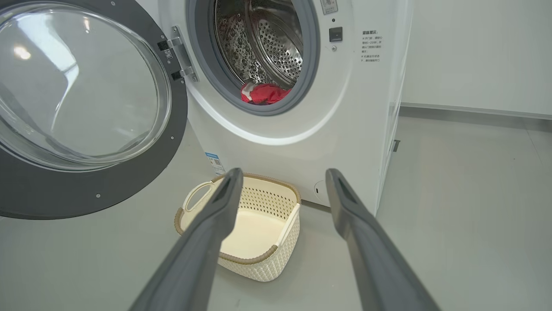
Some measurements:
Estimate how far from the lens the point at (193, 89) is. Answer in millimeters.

572 mm

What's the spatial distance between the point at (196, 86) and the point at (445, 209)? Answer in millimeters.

728 mm

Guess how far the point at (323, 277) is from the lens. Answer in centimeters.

45.7 cm

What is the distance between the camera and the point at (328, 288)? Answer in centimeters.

43.8 cm

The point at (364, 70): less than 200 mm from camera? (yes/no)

no

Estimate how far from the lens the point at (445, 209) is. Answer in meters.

0.534 m

